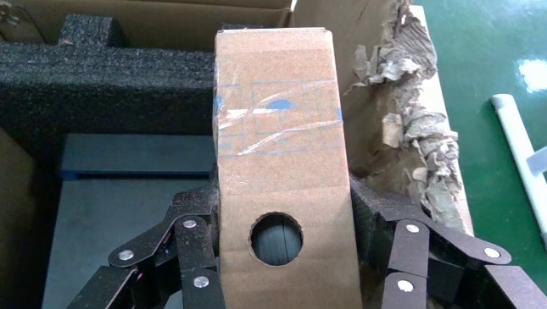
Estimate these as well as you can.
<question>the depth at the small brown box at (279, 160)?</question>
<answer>14.1 centimeters</answer>
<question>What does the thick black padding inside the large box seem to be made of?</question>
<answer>foam</answer>
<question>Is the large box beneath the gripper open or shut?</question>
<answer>open</answer>
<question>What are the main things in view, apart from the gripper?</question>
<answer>cardboard boxes, black foam, a flat grey item, a white pipe, green floor</answer>
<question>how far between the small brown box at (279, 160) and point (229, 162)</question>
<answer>1.9 centimeters</answer>
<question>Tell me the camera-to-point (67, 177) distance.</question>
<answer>34.3 centimeters</answer>
